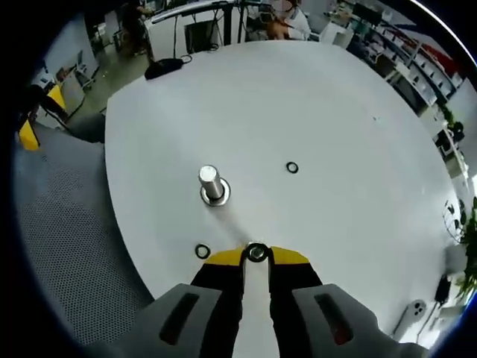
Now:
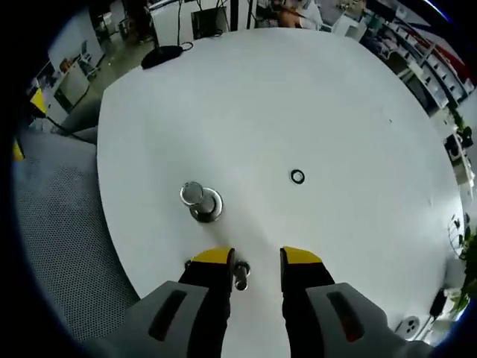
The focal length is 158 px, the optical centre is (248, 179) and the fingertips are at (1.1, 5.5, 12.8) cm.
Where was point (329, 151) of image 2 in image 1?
[318, 146]
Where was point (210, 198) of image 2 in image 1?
[220, 182]
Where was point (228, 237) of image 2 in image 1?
[235, 220]
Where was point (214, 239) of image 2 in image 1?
[222, 223]
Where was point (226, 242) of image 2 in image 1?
[234, 225]
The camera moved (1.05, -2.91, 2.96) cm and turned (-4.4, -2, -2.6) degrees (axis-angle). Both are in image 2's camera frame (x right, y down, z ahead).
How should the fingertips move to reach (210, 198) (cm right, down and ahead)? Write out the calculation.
In image 1: (220, 182)
Lens distortion: small
With the camera's turn undone = (220, 182) rotated by (4.4, 2, 2.6) degrees = (226, 169)
Disparity in y = 169 - 198 = -29 px
Pixels from centre = 169 - 179 = -10 px
Depth = (focal length * move down - pixels from centre * move ahead) / disparity = (158 * (-2.91) - (-10) * 2.96) / (-29) = (-459.78 - (-29.6)) / (-29) = -430.18 / (-29) = 14.8 cm
Right of the camera = (x - centre x) * depth / focal length = (210 - 248) * 14.8 / 158 = -3.6 cm
Down from the camera = (y - centre y) * depth / focal length = (198 - 179) * 14.8 / 158 = 1.8 cm
From the fingertips = (right, down, depth) - fingertips = (-3.6, 1.8, 14.8) - (1.1, 5.5, 12.8) = (-4.7, -3.7, 2.0) cm
Between the fingers? no
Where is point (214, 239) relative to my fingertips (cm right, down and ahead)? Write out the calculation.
In image 1: (222, 223)
Lens distortion: too large to triangulate
Depth by eye ~ 16.6 cm
Right of the camera ~ -3.9 cm
Down from the camera ~ 6.8 cm
From the fingertips = (right, down, depth) - fingertips = (-3.9, 6.8, 16.6) - (1.1, 5.5, 12.8) = (-5.0, 1.3, 3.8) cm
Between the fingers? no
